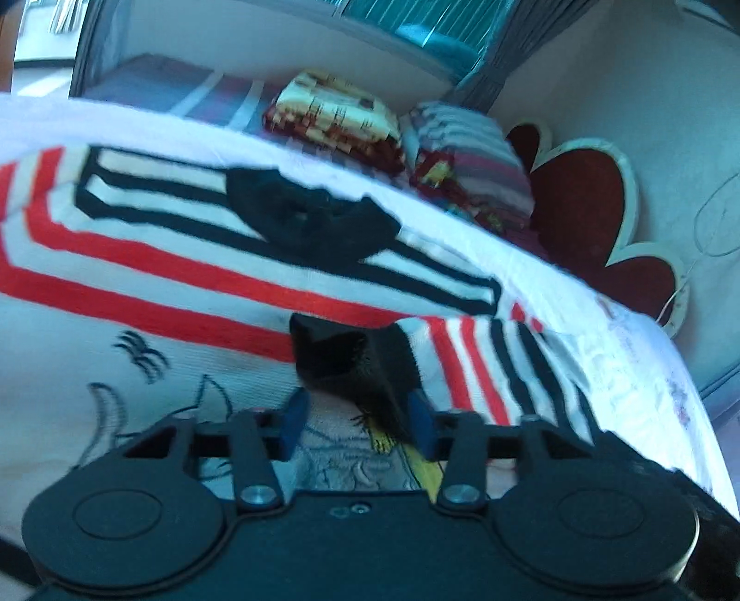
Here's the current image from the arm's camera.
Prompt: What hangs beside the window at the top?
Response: A grey curtain

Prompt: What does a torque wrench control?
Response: How tightly a fastener is turned

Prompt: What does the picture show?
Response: A gripper is over a striped sweater laid out on a bed, with folded bedding and a red heart-like panel behind it.

Prompt: How far off is the red headboard at (582,203) from whoever took this picture?
Response: Approx. 120.8 cm.

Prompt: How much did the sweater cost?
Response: I can't tell the sweater's price from the photo.

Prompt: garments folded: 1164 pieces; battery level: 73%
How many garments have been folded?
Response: 1164 pieces

Prompt: Looking at this photo, what's the depth of the black collar at (305,222)?
Response: Approx. 25.0 cm.

